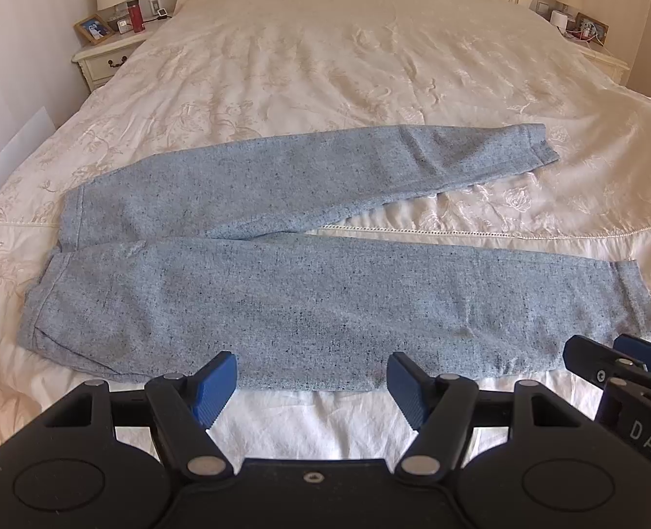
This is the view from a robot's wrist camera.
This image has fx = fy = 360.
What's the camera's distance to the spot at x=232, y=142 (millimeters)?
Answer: Its depth is about 581 mm.
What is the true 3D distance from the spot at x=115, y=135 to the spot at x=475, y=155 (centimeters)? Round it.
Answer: Estimated: 72 cm.
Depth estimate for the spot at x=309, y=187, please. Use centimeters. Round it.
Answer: Roughly 53 cm.
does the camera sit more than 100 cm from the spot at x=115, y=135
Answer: No.
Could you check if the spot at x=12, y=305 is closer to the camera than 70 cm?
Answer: Yes.
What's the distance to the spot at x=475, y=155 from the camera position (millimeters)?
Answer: Depth: 570 mm.
